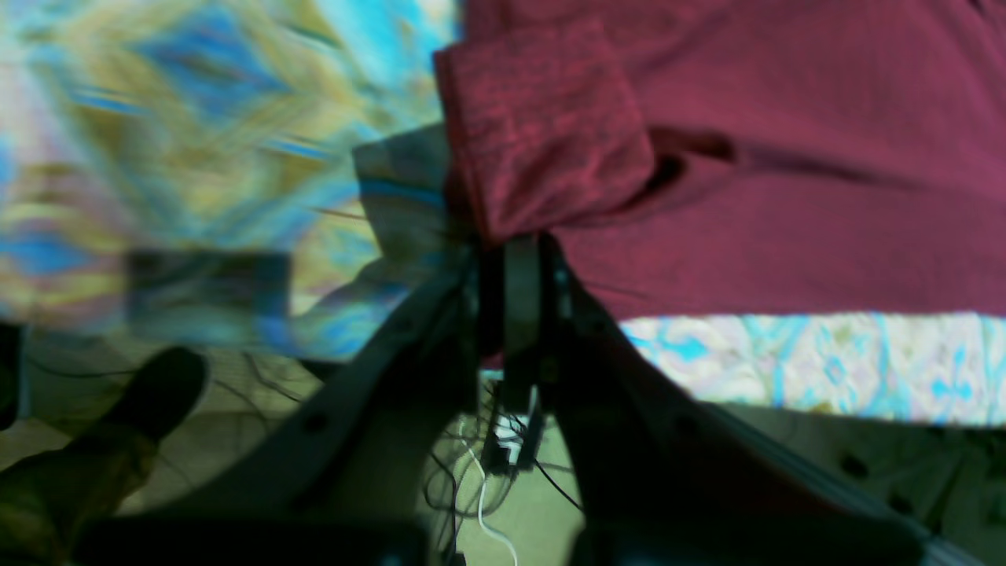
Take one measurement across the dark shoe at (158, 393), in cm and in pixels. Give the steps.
Real size ≈ 11.2 cm
Endpoints: (134, 375), (186, 414)
Size in pixels = √((186 - 134)² + (414 - 375)²) = 65 px
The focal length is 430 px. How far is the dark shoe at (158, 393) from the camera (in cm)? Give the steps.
Distance from the camera = focal length · real size / size in pixels = 430 · 11.2 / 65 = 74.1 cm
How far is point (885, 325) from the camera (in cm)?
24.4
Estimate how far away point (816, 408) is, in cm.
24.1
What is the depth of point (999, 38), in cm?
22.9
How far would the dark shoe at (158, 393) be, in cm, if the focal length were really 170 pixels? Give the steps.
Distance from the camera = focal length · real size / size in pixels = 170 · 11.2 / 65 = 29.3 cm
